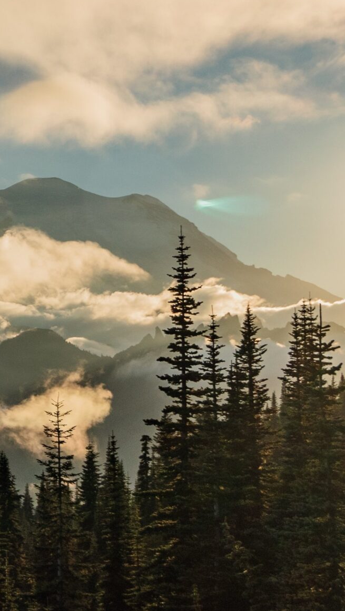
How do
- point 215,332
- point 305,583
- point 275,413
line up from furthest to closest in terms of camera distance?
1. point 275,413
2. point 215,332
3. point 305,583

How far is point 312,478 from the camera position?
37.5 meters

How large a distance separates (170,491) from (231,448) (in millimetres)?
5037

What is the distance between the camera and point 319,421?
120 ft

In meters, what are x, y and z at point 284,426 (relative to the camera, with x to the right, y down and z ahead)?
(6.95, 7.32, 51.55)

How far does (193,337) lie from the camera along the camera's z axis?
46.1m

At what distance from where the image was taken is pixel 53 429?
55213mm

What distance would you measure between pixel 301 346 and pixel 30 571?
143 feet

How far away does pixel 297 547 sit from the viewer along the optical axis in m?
37.6

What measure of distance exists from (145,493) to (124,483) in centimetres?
3182

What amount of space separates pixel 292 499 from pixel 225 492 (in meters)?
6.13

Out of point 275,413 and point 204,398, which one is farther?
point 275,413

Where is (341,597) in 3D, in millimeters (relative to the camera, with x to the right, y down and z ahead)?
(6800, 11454, 34221)

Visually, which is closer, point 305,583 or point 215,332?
point 305,583

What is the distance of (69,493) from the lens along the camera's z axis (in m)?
58.6

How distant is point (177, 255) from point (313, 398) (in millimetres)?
11907

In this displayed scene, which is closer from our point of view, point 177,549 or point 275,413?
point 177,549

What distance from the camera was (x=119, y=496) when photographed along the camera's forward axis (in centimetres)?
6253

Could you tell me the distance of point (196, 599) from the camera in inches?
1628

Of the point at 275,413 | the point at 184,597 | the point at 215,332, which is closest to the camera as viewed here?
the point at 184,597

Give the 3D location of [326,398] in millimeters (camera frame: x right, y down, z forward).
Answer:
(7593, 4458, 40553)

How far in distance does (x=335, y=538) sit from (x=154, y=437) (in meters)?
23.7

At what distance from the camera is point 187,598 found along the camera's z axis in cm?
4275
